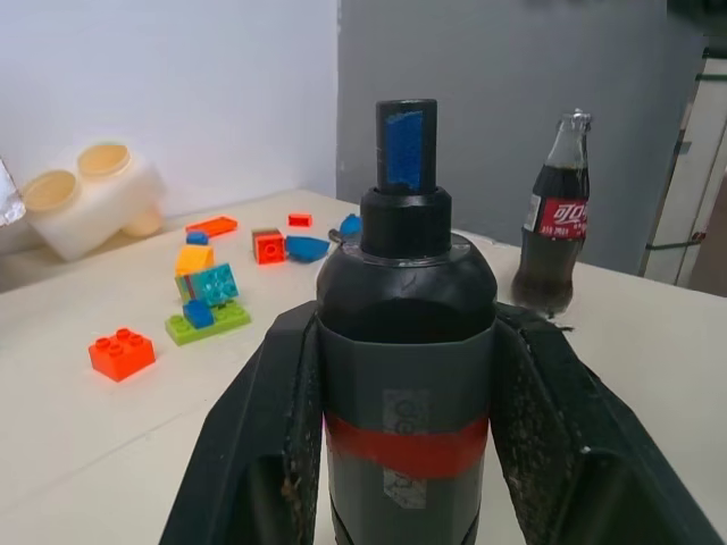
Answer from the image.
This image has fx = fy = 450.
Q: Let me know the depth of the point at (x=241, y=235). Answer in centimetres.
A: That's 60.0 centimetres.
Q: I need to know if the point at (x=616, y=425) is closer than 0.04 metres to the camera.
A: no
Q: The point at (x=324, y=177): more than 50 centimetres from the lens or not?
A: yes
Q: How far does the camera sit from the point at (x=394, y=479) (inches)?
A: I'd estimate 3.3 inches.
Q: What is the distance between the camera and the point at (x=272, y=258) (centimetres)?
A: About 51.7 centimetres.
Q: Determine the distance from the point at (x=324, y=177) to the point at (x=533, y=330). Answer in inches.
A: ~33.7 inches
